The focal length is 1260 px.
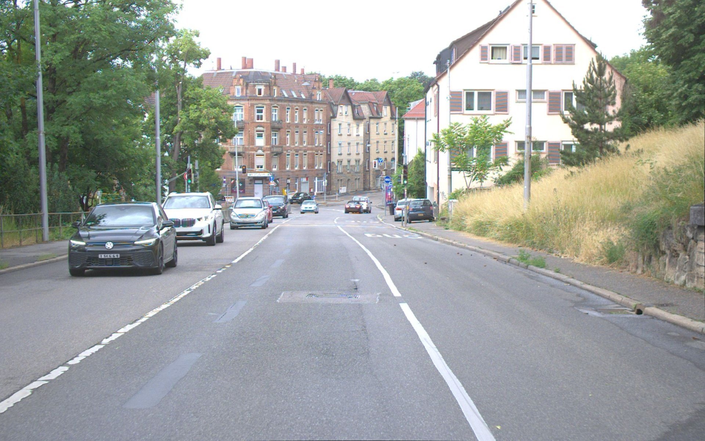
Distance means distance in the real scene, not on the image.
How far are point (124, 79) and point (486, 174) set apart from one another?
23.9m

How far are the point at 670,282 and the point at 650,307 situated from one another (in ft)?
11.7

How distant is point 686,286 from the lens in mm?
19893

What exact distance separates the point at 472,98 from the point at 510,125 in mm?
7366

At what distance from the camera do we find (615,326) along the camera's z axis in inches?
602

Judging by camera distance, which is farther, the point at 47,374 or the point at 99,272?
the point at 99,272

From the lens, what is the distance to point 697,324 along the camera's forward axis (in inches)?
590

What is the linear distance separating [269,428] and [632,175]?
100.0 ft

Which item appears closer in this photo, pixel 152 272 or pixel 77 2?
pixel 152 272

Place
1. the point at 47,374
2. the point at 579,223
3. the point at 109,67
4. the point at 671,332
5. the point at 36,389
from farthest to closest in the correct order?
the point at 109,67
the point at 579,223
the point at 671,332
the point at 47,374
the point at 36,389

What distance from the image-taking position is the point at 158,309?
16.8 meters

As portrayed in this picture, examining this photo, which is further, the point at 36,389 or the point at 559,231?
the point at 559,231

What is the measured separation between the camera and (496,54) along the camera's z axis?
72.7 metres

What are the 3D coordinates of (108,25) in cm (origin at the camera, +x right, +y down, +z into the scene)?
(-931, -730, 4856)

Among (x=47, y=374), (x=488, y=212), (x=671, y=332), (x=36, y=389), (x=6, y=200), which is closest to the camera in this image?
(x=36, y=389)

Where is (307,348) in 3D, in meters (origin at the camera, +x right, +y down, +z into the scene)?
(-0.43, 1.31, 12.57)

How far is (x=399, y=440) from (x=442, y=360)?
3.78 m

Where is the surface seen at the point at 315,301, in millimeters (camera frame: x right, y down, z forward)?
(-498, 1207, 17839)

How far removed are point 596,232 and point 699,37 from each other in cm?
3573

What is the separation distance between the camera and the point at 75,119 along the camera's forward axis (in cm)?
5113

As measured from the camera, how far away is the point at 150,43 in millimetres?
52191

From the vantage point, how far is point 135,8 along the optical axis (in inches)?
2331

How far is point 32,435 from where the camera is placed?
8.04 m
